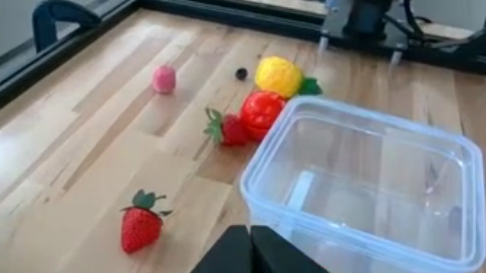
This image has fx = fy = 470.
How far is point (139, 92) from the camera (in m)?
0.568
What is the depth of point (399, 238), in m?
0.400
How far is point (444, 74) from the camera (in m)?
0.660
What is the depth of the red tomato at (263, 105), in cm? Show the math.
Real size: about 5.0 cm
Endpoints: (247, 130), (273, 91)
Apparent size = sqrt((273 - 247)^2 + (130 - 91)^2) = 47 px
Depth = focal length * real size / apparent size = 470 * 5.0 / 47 = 50.0 cm
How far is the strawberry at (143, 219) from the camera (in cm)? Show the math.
Real size: about 5.1 cm
Endpoints: (126, 252), (155, 197)
Apparent size = sqrt((155 - 126)^2 + (252 - 197)^2) = 62 px
Depth = focal length * real size / apparent size = 470 * 5.1 / 62 = 38.7 cm
